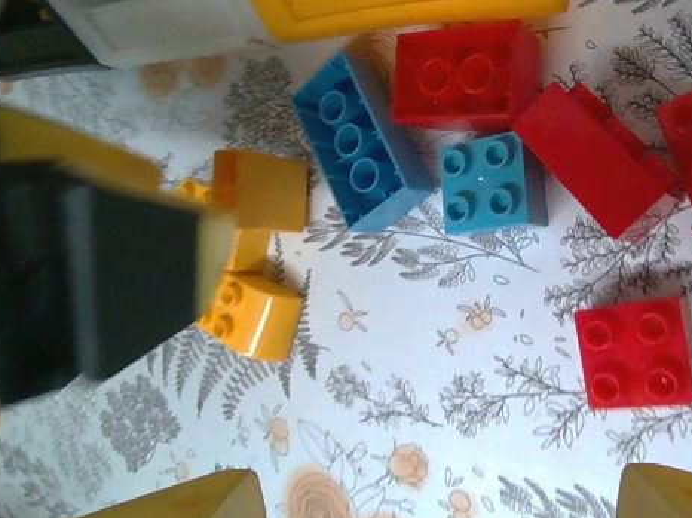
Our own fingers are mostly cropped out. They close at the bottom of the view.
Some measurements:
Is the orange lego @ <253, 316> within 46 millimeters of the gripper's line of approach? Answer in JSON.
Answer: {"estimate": false}
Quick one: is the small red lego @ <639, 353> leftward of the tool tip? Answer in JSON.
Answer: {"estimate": false}
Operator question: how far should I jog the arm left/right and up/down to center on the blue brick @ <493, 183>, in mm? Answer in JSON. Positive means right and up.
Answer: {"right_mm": 20, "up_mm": 16}
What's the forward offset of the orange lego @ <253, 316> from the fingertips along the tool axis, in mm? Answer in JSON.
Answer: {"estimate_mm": 156}
